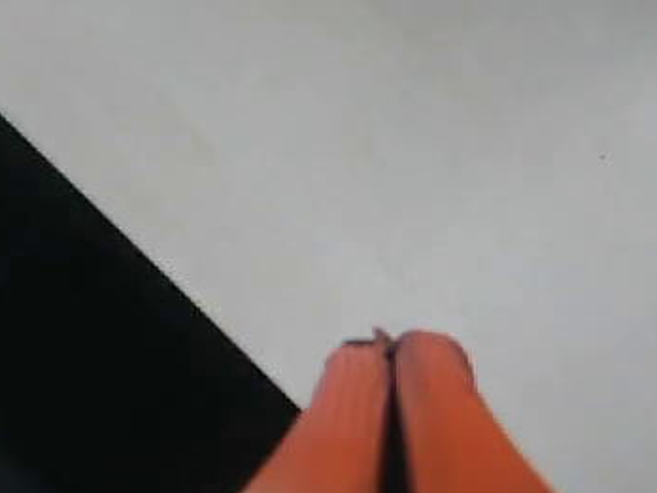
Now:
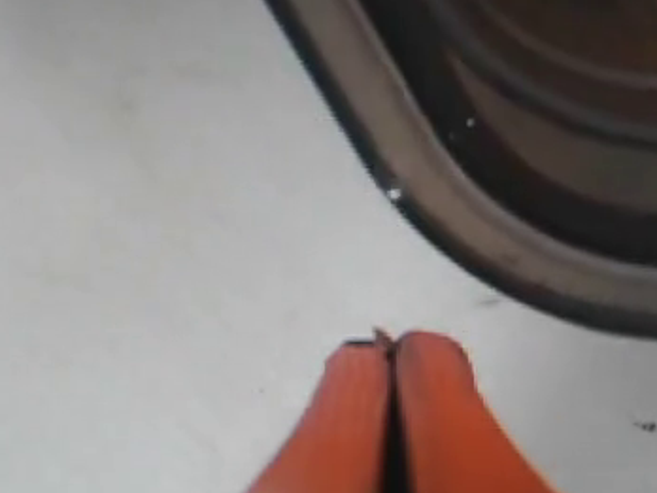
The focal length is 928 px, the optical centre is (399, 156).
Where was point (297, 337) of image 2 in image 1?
[472, 9]
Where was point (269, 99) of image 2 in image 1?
out of view
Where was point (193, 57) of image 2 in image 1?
out of view
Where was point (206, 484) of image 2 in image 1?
[405, 127]
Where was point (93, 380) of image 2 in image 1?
[326, 49]
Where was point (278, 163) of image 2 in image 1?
out of view
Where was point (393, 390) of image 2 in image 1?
on the gripper
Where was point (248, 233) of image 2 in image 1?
out of view
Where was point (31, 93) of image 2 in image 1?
out of view
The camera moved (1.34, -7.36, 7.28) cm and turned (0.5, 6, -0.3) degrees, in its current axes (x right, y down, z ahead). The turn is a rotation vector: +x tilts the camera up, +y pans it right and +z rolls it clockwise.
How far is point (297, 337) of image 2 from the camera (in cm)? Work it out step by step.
Same point in image 1: (472, 9)
Lens distortion: small
Without the rotation = (472, 9) rotated by (-0.5, -6, 0.3) degrees = (375, 18)
Parallax in y = 18 - 337 = -319 px
Pixels from centre = 18 - 156 = -138 px
Depth = (focal length × move down - pixels from centre × move ahead) / parallax = (928 × (-7.36) - (-138) × 7.28) / (-319) = (-6830.08 - (-1004.64)) / (-319) = -5825.44 / (-319) = 18.3 cm
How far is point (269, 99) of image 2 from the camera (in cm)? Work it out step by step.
Same point in image 1: out of view, so can't triangulate
Depth by eye ≈ 17.1 cm
